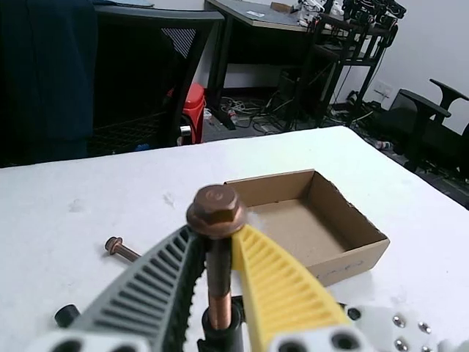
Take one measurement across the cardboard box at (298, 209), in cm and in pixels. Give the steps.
Physical size ≈ 17.2 cm
Edge pixels: (260, 177), (369, 269)
Size in the image = √((369 − 260)² + (269 − 177)²) = 143 px
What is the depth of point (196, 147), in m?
0.570
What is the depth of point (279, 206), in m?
0.474
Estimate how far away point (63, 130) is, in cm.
47.6
